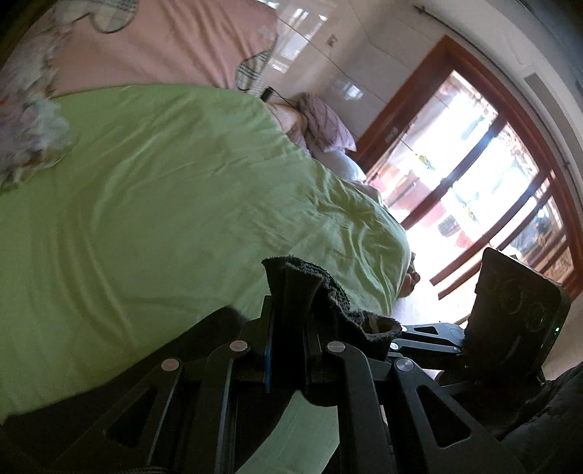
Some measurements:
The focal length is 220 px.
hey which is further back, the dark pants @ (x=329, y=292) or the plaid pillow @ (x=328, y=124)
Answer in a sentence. The more distant is the plaid pillow.
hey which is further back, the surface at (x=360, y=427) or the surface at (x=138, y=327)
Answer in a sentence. The more distant is the surface at (x=138, y=327).
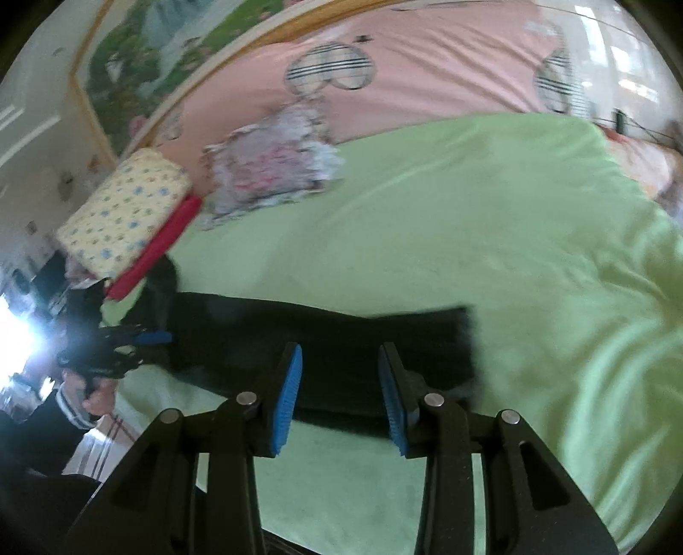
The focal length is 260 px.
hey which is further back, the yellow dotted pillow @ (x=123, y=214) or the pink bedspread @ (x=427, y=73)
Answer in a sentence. The more distant is the yellow dotted pillow.
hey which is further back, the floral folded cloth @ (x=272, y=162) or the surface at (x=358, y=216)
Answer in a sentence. The more distant is the floral folded cloth @ (x=272, y=162).
